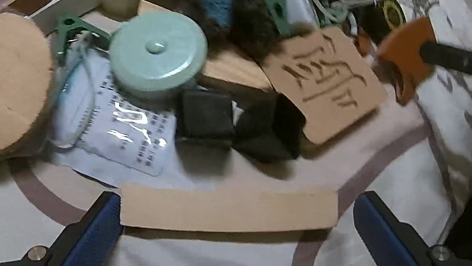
<question>After rotating the image 360 degrees, does the round wooden disc appear to the left of the wooden strip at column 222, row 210?
(A) no (B) yes</question>
<answer>B</answer>
<question>Is a rightward sweep from the image centre the one that risks meeting the round wooden disc?
(A) no (B) yes</question>
<answer>A</answer>
